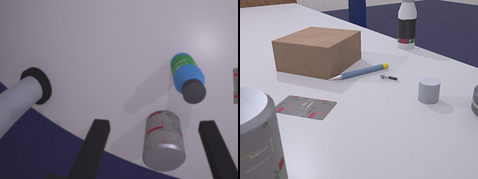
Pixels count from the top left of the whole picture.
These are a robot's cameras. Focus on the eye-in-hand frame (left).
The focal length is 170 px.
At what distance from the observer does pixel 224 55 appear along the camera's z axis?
27.6 centimetres

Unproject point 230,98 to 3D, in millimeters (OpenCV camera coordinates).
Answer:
(231, 26, 310)

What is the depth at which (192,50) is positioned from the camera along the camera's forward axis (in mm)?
287

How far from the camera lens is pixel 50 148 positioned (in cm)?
153.6

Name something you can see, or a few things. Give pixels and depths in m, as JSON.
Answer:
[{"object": "bottle", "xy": [187, 78], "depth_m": 0.206}, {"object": "can", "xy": [164, 141], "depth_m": 0.263}]

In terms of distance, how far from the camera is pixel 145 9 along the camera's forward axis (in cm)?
27.5

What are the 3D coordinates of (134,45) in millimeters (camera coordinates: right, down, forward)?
(28, -80, 308)

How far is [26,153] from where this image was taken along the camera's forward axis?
1.721 meters

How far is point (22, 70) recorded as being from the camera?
1.304ft

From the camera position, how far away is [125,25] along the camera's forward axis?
0.295 metres

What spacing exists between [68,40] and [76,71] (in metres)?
0.065

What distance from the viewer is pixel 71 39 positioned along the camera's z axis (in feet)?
1.085
